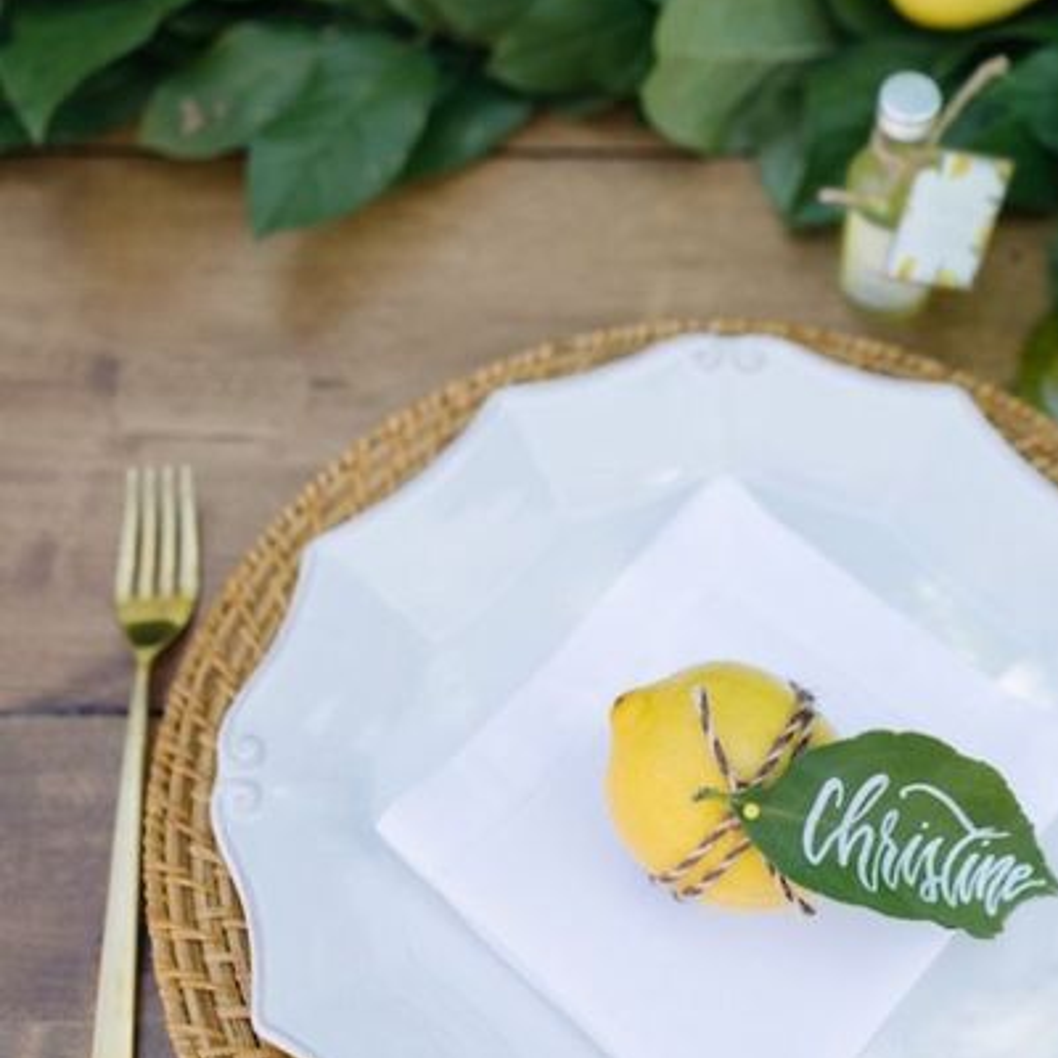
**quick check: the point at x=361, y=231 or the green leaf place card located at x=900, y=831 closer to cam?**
The green leaf place card located at x=900, y=831.

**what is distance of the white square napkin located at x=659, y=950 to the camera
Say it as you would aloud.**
Eight hundred forty-seven millimetres.

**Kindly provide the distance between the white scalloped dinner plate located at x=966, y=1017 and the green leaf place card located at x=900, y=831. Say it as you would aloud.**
Seventy-nine millimetres.

